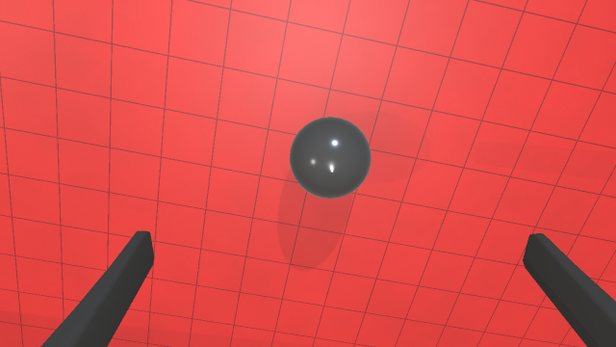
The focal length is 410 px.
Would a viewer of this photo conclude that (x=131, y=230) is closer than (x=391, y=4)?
No

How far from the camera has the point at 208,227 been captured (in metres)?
0.240

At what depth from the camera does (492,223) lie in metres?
0.239

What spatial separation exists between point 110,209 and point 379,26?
0.177 metres

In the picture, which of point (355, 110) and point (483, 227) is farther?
point (483, 227)

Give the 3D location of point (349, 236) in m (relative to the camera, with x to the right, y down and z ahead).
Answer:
(0.025, 0.037, 0.242)

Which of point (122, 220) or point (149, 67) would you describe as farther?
point (122, 220)

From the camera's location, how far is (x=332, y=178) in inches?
7.25

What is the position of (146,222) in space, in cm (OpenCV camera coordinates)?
(-9.3, 2.8, 23.8)

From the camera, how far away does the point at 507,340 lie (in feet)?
0.901

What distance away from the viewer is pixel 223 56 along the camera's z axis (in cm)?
20.2

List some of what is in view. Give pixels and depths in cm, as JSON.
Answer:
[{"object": "ball", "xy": [330, 157], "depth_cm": 18.2}]

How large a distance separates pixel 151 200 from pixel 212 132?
0.181 feet

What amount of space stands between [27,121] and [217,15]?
0.377 ft

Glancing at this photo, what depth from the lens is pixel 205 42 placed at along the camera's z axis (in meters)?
0.199

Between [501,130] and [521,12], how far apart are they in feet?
0.191

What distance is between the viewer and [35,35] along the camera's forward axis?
197 millimetres

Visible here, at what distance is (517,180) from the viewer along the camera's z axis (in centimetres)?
22.9
